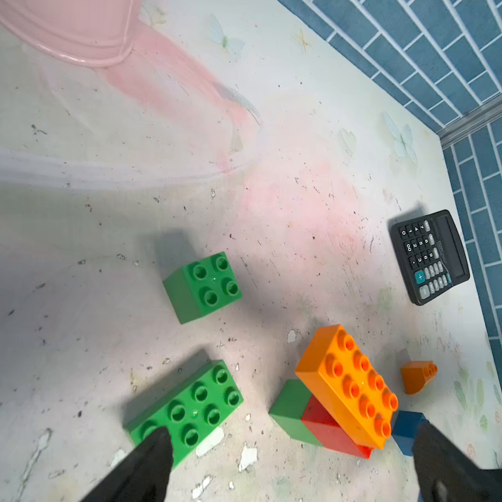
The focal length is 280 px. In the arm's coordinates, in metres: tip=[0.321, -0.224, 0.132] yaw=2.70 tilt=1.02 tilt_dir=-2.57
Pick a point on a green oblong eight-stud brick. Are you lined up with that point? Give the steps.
Green oblong eight-stud brick: pixel (185, 406)
Spot straight below the gripper: (182, 406)
Error right in the image ≈ 0.002 m
Error up in the image ≈ 0.000 m
Image right, in the arm's axes = (cos(yaw), sin(yaw)) = (cos(2.70), sin(2.70)) = (-0.904, 0.427)
Image up, in the arm's axes = (-sin(yaw), cos(yaw)) = (-0.427, -0.904)
Move = error right × image right + error up × image up = 0.002 × (-0.904, 0.427) + 0.000 × (-0.427, -0.904) = (-0.002, 0.001) m
Target = tip + move = (0.321, -0.224) + (-0.002, 0.001) = (0.319, -0.223) m
Distance to move = √((-0.002)² + 0.001²) = 0.002 m
Lined up (within 0.02 m)? 0.002 < 0.02, so yes
